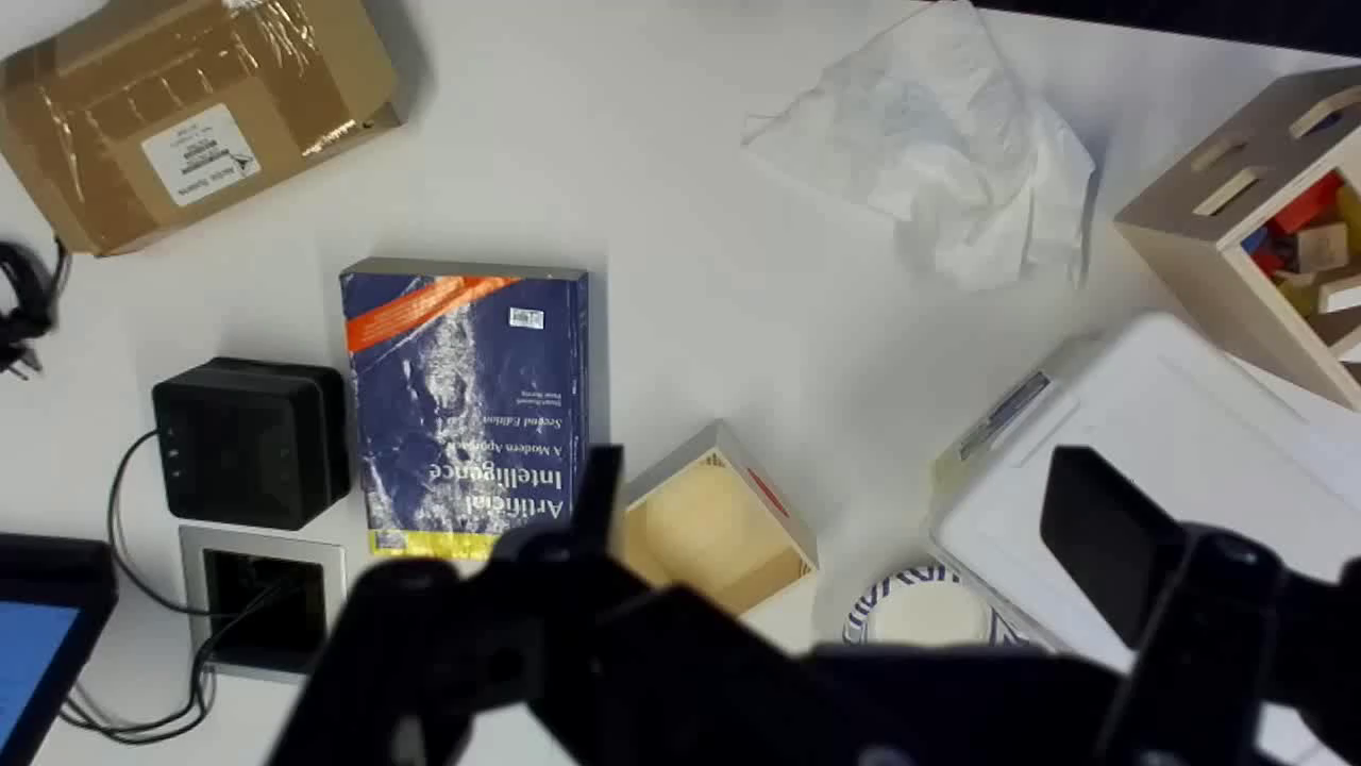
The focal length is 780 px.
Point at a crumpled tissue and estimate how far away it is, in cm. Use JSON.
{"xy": [936, 137], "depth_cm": 55.5}
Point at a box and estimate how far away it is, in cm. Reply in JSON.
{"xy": [709, 527], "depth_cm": 68.6}
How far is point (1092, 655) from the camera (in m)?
0.511
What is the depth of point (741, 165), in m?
0.594
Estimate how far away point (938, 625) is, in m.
0.698
